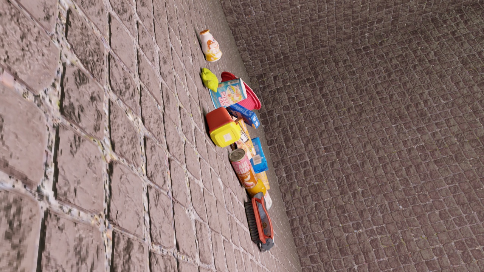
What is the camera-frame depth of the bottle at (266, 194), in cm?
127.5
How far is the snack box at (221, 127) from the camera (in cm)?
94.0
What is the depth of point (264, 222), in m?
1.153
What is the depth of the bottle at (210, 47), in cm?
122.9
